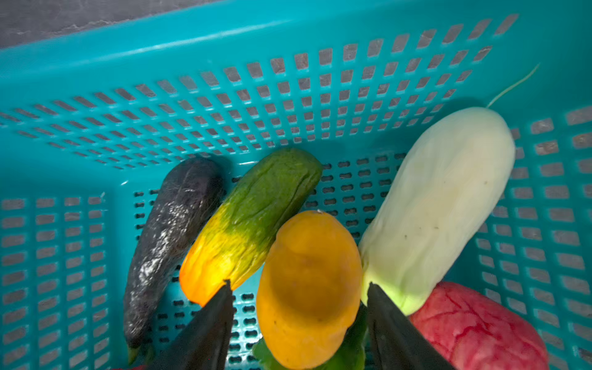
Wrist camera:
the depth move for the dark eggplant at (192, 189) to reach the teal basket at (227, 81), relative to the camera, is closer
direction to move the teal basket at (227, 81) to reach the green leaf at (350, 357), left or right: right
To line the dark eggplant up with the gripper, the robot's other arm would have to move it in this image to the right.
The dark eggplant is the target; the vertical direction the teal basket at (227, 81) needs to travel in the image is down.
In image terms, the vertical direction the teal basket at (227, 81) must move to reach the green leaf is down.
